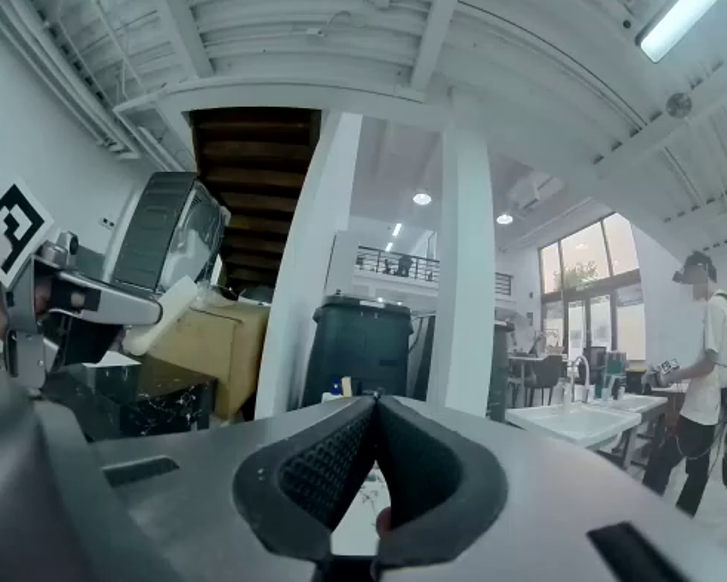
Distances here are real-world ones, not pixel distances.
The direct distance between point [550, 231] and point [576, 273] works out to 1.46 m.
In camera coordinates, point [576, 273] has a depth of 4.22 m.
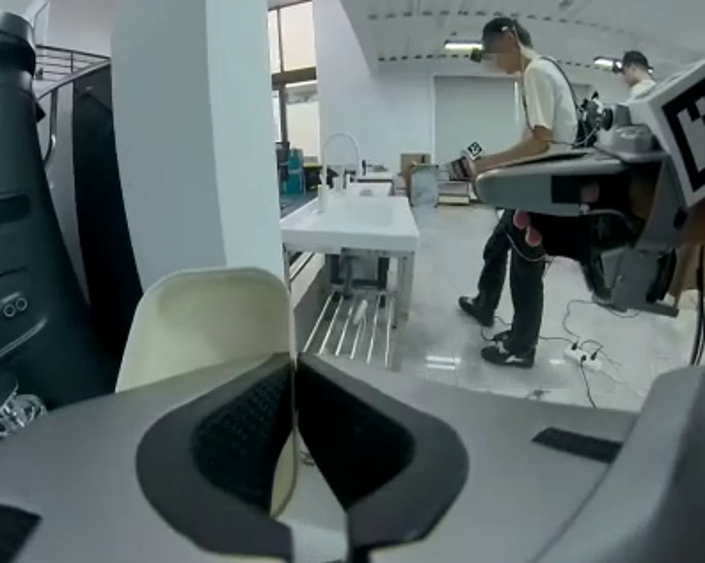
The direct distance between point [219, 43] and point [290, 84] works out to 5.43 m.
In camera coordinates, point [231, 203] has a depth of 0.36 m.
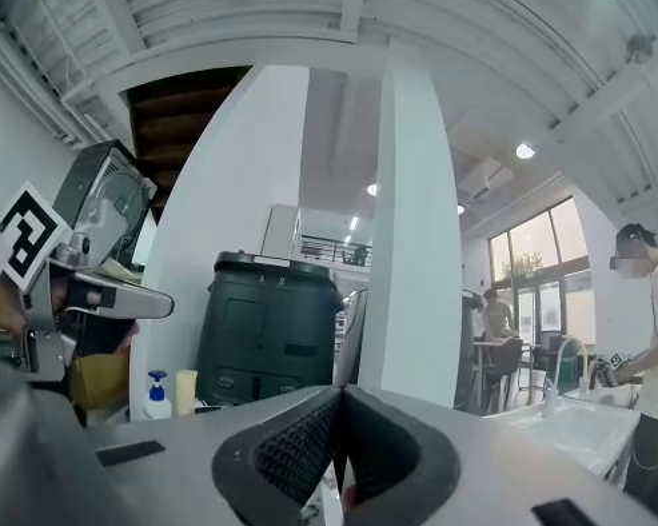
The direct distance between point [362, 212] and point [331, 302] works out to 5.37 m.
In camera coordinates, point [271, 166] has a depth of 1.83 m.
